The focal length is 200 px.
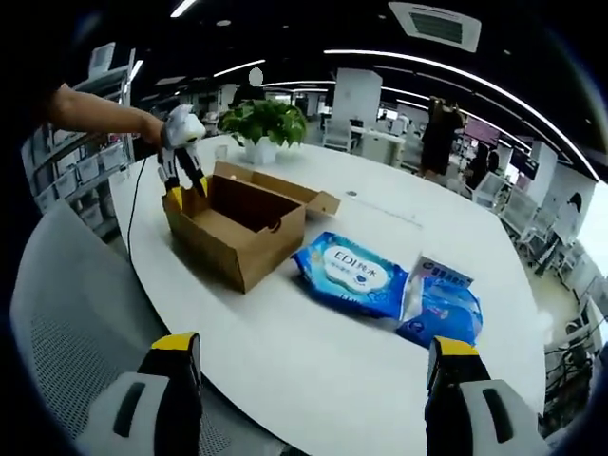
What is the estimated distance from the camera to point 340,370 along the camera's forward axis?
0.212m

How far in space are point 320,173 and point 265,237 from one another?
0.569m

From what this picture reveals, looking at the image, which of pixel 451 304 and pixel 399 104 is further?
pixel 399 104

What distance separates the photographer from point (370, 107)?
4.449m

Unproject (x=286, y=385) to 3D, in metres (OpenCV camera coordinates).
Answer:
(-0.031, 0.164, 0.191)

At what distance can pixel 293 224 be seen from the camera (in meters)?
0.327

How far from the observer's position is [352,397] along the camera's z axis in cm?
18.3

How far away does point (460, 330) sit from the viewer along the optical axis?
20.7cm

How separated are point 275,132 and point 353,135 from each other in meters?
3.014

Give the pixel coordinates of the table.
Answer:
(313, 332)

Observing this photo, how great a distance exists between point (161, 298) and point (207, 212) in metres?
0.271

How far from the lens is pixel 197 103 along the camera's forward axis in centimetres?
426.0

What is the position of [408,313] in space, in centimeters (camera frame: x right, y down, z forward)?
(13.5, 9.9, 25.0)

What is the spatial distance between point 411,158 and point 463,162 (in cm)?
92.0

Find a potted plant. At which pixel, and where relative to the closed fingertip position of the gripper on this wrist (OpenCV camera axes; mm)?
(263, 123), offset (-202, -523, 539)

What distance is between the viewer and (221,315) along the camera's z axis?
0.255 metres

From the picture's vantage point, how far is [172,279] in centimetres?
28.8

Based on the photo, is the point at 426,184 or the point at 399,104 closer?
the point at 426,184

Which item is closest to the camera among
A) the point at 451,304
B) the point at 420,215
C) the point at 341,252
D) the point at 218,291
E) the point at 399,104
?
the point at 451,304
